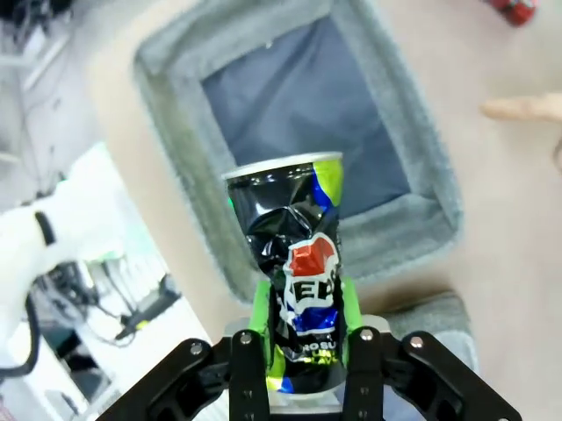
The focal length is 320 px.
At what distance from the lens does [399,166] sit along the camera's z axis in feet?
1.004

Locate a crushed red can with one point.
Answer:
(513, 9)

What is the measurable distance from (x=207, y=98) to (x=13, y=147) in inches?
86.73

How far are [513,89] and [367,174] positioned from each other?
0.196m

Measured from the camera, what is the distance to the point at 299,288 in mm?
118

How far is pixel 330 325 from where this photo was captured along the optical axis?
121 mm

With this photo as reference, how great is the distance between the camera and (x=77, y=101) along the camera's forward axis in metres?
1.432

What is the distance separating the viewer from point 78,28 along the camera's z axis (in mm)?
1336

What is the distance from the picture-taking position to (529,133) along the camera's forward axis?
267 millimetres

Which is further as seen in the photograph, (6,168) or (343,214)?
(6,168)

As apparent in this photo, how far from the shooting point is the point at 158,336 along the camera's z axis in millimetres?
640

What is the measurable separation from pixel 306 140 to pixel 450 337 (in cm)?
24.2

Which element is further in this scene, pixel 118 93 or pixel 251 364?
pixel 118 93

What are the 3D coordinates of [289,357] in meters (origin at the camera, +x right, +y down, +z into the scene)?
(0.004, 0.059, 0.128)

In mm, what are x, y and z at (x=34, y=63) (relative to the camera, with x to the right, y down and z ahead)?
(-1488, -945, 1385)

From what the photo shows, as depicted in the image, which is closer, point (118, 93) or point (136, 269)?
point (118, 93)

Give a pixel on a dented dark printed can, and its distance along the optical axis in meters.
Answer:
(299, 254), 0.114 meters

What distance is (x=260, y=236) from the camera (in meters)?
0.116

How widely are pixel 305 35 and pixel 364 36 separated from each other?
0.066 meters
